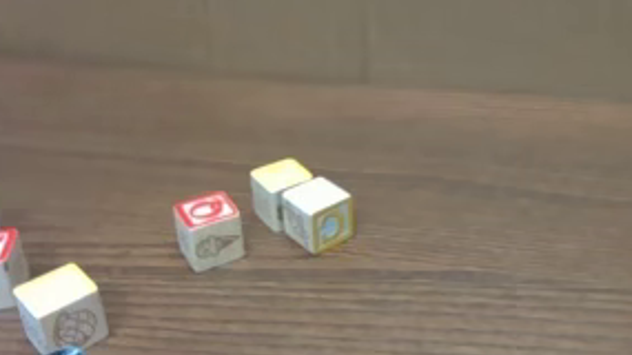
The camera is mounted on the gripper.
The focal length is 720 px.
Which is the more faraway one, the wooden table at column 626, row 309 or pixel column 138, row 154?
A) the wooden table at column 626, row 309
B) pixel column 138, row 154
B

Let me know how far beyond pixel column 247, row 262 pixel column 553, row 1 sits along the viewing direction.
A) 131 millimetres
B) 77 millimetres
A

Which lies at the greater depth: pixel column 344, row 47 or pixel column 511, row 165?
A) pixel column 511, row 165
B) pixel column 344, row 47
B

So how far away from us is pixel column 158, row 114 in this picture?
A) 298 millimetres
B) 621 millimetres
B

In three-dimensional space, how far apart are pixel column 138, row 154 and pixel column 553, row 1?
A) 2052 millimetres
B) 627 millimetres
C) 1134 millimetres
D) 347 millimetres
D

how far is it the wooden table at column 626, row 309 to pixel column 511, row 165
A) 162 millimetres
B) 258 millimetres
C) 413 millimetres
A

Checking: how far is pixel column 449, row 169 from my camera right now?
A) 346 millimetres
B) 1077 millimetres
C) 737 millimetres
D) 505 millimetres
D

